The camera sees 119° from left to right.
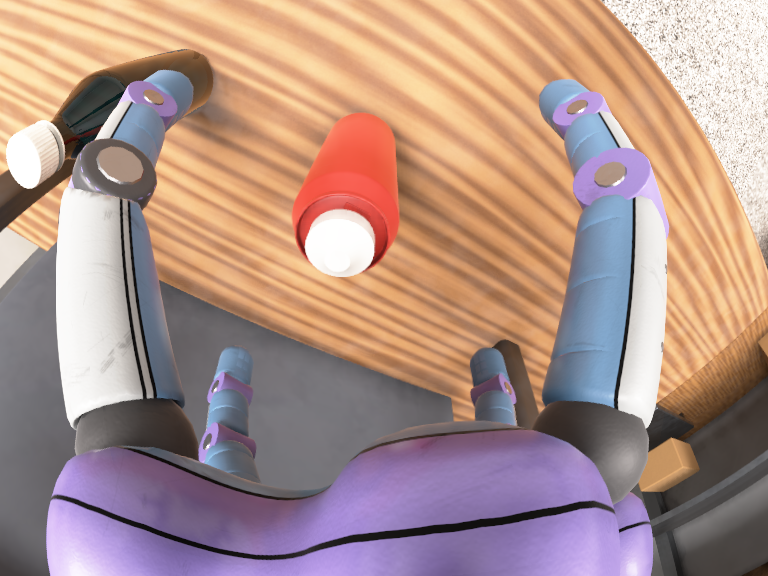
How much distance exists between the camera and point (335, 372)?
1.602 feet

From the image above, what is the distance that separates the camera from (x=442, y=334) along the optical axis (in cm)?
47.9

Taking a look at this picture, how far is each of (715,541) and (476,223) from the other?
9.520ft

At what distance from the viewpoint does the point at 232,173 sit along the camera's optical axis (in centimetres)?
33.7

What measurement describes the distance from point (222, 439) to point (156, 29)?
0.347m

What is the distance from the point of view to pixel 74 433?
0.245 metres

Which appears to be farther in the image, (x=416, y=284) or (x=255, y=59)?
(x=416, y=284)

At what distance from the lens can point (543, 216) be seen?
14.37 inches

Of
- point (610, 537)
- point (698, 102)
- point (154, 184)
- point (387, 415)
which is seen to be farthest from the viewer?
point (698, 102)

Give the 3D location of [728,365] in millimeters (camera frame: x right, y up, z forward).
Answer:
(1874, -421, 1359)

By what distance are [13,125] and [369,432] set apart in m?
0.625

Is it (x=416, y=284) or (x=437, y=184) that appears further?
(x=416, y=284)

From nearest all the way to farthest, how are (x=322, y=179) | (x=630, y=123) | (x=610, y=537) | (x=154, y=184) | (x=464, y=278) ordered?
(x=610, y=537) < (x=154, y=184) < (x=322, y=179) < (x=630, y=123) < (x=464, y=278)

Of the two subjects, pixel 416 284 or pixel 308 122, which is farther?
pixel 416 284

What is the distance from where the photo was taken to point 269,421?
38.5 cm

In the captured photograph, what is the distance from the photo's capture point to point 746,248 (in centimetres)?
37.3

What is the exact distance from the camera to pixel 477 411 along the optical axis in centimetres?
18.4

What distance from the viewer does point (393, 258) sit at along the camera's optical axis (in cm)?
40.3

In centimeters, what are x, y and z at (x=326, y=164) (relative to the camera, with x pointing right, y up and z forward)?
(-3.2, 6.8, 19.5)

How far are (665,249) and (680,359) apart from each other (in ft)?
2.305

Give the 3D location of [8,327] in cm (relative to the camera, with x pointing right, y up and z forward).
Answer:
(-41.0, -4.3, 25.3)

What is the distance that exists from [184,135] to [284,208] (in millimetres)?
131

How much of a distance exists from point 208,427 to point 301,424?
0.861 feet
